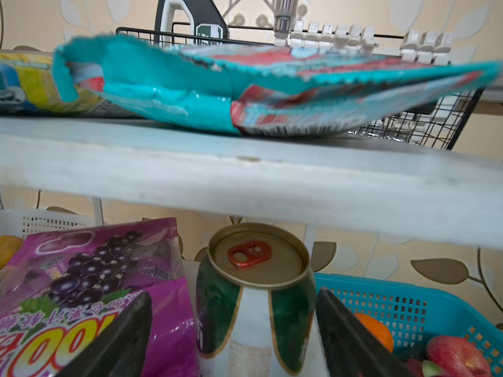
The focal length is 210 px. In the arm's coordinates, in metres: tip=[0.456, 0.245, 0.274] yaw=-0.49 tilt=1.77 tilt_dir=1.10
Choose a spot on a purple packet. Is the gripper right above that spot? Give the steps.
Purple packet: at (89, 277)
Spot straight below the gripper: (233, 303)
Error right in the image: about -0.102 m
Error up in the image: about 0.052 m
Image right, in the arm's axes = (cos(yaw), sin(yaw)) = (cos(-0.49), sin(-0.49)) = (0.882, -0.471)
Image up, in the arm's axes = (-sin(yaw), cos(yaw)) = (0.471, 0.882)
Move = error right * image right + error up * image up = -0.102 * (0.882, -0.471) + 0.052 * (0.471, 0.882) = (-0.065, 0.094) m
Goal = tip + move = (0.456, 0.245) + (-0.065, 0.094) = (0.391, 0.339) m
Distance to move = sqrt((-0.065)^2 + 0.094^2) = 0.114 m
Lined up (within 0.02 m)? 0.114 >= 0.02, so no
